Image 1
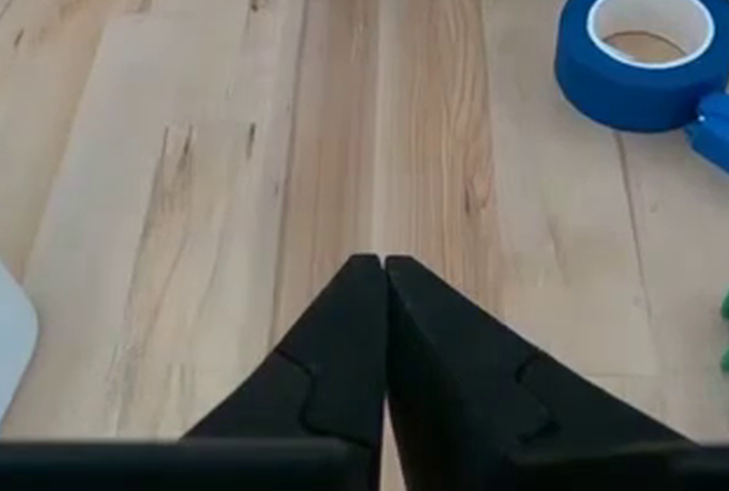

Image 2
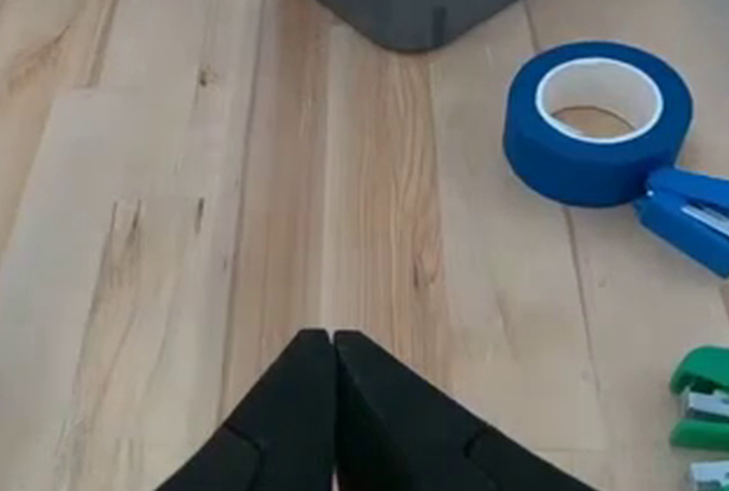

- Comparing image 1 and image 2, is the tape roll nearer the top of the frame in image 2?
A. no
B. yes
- A
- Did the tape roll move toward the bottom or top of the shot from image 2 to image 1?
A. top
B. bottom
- A
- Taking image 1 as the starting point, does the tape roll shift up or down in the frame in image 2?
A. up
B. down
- B
